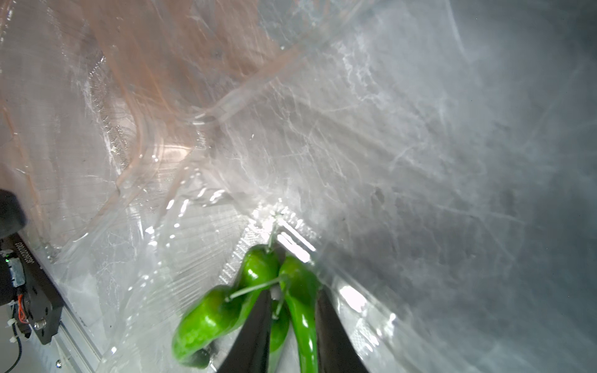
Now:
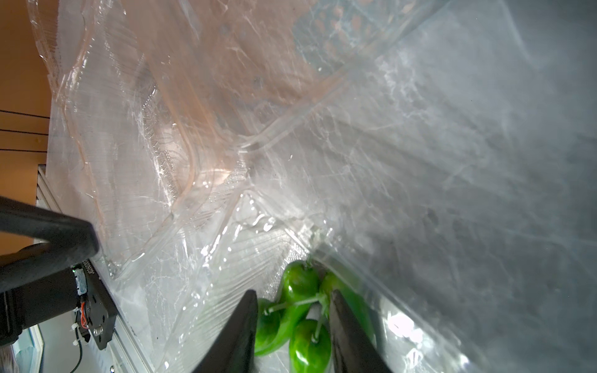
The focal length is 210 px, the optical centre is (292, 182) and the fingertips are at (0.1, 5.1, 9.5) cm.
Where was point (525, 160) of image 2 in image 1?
[455, 143]
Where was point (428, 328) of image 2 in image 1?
[372, 299]
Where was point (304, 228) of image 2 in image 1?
[259, 206]
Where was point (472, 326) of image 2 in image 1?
[406, 290]
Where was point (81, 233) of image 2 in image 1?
[2, 205]
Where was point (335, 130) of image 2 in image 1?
[295, 111]
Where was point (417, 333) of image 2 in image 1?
[362, 303]
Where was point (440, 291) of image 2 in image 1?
[382, 261]
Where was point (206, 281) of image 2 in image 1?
[153, 259]
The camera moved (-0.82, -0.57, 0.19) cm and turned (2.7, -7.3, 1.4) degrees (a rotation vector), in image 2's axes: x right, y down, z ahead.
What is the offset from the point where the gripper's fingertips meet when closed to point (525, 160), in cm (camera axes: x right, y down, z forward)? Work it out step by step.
Same point in image 1: (455, 143)
Lens distortion: small
Without the rotation = (455, 143) rotated by (-2.7, 7.3, -1.4) degrees = (500, 144)
Disparity in x = 500 − 525 = -25 px
Pixels from centre = 500 − 292 = 208 px
Depth = (focal length × move right − pixels from centre × move ahead) ÷ disparity = (210 × (-0.82) − 208 × 0.19) ÷ (-25) = (-172.2 − 39.52) ÷ (-25) = -211.72 ÷ (-25) = 8.5 cm
Right of the camera = (x − centre x) × depth ÷ focal length = (525 − 292) × 8.5 ÷ 210 = 9.4 cm
Down from the camera = (y − centre y) × depth ÷ focal length = (160 − 182) × 8.5 ÷ 210 = -0.9 cm
Offset = (right, down, depth) − fingertips = (9.4, -0.9, 8.5) − (0.1, 5.1, 9.5) = (9.3, -6.0, -1.0) cm
Would closing now pinch that exact spot? no
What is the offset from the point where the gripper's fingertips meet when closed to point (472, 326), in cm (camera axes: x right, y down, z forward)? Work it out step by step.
Same point in image 1: (406, 290)
Lens distortion: small
Without the rotation = (406, 290) rotated by (-2.7, 7.3, -1.4) degrees = (450, 309)
Disparity in x = 450 − 472 = -22 px
Pixels from centre = 450 − 292 = 158 px
Depth = (focal length × move right − pixels from centre × move ahead) ÷ disparity = (210 × (-0.82) − 158 × 0.19) ÷ (-22) = (-172.2 − 30.02) ÷ (-22) = -202.22 ÷ (-22) = 9.2 cm
Right of the camera ≈ 7.9 cm
Down from the camera ≈ 5.9 cm
Offset = (right, down, depth) − fingertips = (7.9, 5.9, 9.2) − (0.1, 5.1, 9.5) = (7.8, 0.8, -0.3) cm
Would closing now pinch that exact spot? no
